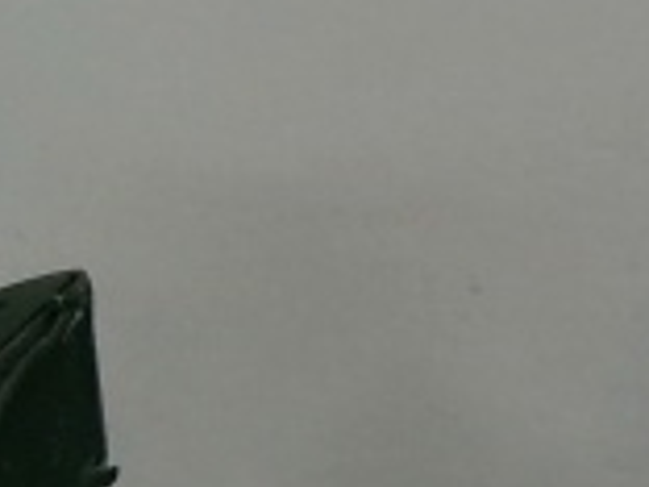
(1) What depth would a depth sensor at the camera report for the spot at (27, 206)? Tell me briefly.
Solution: Roughly 18.0 cm from the viewpoint.
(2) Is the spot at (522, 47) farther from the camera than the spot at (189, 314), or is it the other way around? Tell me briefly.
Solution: The farther one is the spot at (522, 47).
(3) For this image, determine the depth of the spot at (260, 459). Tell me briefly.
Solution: Around 14.5 cm.
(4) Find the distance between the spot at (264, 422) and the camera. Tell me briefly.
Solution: Estimated at 14.9 cm.
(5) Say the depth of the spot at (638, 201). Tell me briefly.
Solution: The camera is 17.4 cm from the spot at (638, 201).
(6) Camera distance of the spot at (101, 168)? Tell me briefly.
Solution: Roughly 18.6 cm from the viewpoint.
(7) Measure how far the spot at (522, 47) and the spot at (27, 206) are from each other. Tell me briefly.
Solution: Estimated: 11.1 cm.
